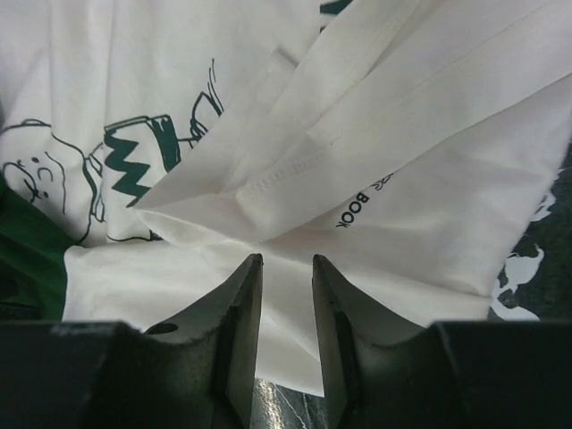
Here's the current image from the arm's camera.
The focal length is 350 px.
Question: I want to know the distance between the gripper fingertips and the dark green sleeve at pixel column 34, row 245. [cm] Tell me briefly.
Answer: Around 19.9 cm to the dark green sleeve at pixel column 34, row 245.

